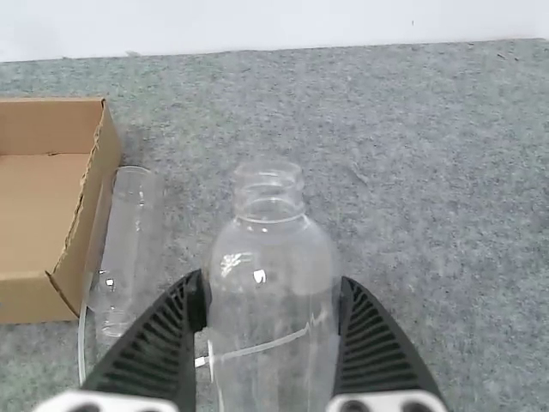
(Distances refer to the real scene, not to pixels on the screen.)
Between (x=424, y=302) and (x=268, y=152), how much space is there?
0.550 ft

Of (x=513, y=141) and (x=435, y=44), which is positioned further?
(x=435, y=44)

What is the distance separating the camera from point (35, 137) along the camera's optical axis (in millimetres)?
319

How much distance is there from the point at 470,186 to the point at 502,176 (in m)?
0.03

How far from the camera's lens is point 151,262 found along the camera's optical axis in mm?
256

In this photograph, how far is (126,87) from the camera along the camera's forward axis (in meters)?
0.38

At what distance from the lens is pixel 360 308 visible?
0.11 meters

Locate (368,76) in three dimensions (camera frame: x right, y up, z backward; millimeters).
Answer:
(88, 133, -397)

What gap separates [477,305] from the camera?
247 millimetres

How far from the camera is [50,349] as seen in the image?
0.22m

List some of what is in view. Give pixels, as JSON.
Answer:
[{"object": "open bottle", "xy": [272, 326]}]

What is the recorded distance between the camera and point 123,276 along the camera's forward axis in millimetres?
249

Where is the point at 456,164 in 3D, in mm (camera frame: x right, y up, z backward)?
(145, 35, -322)

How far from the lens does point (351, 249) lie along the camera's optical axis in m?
0.27

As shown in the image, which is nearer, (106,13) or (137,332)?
(137,332)

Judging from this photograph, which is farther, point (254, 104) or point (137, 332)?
point (254, 104)

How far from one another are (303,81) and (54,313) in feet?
0.95

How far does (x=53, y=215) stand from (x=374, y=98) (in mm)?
295
